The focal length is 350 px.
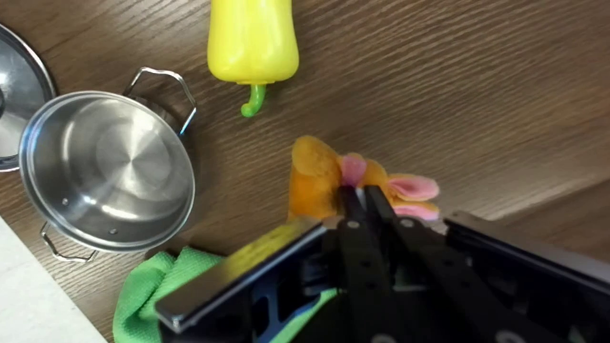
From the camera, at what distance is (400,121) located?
0.21 m

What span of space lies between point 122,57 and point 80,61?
0.086 ft

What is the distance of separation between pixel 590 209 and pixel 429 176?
0.11 meters

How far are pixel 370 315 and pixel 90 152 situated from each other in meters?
0.22

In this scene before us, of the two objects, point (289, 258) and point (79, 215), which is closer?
point (289, 258)

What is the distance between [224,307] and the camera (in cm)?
8.7

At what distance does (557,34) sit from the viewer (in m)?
0.19

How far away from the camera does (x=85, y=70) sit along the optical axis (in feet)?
0.69

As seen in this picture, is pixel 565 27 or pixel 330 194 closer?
pixel 330 194

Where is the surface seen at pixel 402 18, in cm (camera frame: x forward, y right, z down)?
(19.4, 5.4, -8.6)

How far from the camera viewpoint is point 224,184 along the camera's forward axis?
0.773 feet

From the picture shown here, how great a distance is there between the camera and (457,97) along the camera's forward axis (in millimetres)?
208

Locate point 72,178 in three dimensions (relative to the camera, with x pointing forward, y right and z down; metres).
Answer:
(0.229, -0.152, 0.004)

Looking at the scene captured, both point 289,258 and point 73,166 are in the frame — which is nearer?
point 289,258

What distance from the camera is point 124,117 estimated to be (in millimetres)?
217

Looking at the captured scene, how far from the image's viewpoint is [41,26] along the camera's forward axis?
203mm

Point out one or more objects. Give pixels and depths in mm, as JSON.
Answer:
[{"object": "pot", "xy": [107, 167], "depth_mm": 232}, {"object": "plush toy", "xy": [311, 183], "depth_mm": 166}, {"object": "whole lid", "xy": [24, 90], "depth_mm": 214}]

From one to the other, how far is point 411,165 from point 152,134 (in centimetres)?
16.6
